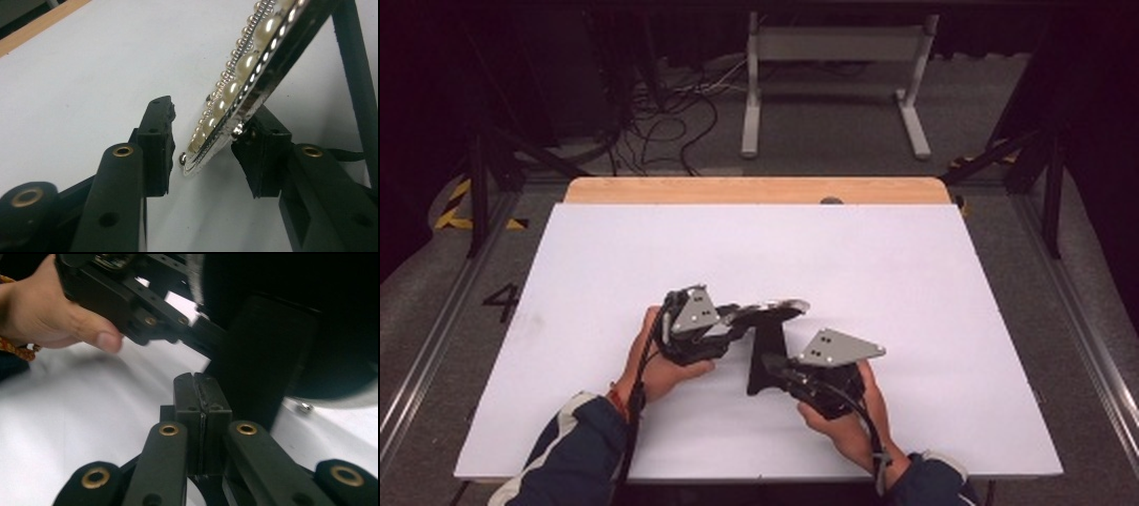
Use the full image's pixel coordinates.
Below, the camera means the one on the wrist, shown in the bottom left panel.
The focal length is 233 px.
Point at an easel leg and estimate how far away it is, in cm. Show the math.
Position in the image: (261, 367)
Endpoints: (226, 343), (295, 376)
Apparent size = sqrt((295 - 226)^2 + (376 - 343)^2) = 76 px
True size ≈ 4.1 cm
Distance from the camera = focal length * true size / apparent size = 233 * 4.1 / 76 = 12.6 cm
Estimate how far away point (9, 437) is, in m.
0.193
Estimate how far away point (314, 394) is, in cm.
15.1
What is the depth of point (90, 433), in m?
0.192
